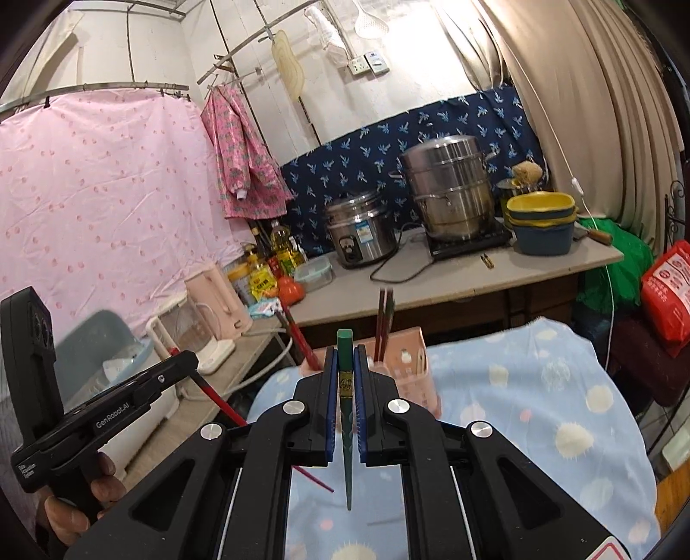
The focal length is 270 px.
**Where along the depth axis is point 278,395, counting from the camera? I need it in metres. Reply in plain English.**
The range from the camera to point 278,395 is 0.554 m.

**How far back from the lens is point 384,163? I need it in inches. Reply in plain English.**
The camera is separated from point 384,163 by 41.7 in.

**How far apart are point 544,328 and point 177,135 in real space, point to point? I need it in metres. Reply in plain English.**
The vector from point 544,328 to point 177,135 has a length of 1.506 m.

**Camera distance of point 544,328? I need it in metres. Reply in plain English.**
From the viewpoint of this photo, point 544,328 is 0.432 m away.

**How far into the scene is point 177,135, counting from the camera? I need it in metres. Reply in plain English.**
Looking through the camera, point 177,135 is about 0.899 m away.

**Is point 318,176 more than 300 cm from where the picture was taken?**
no

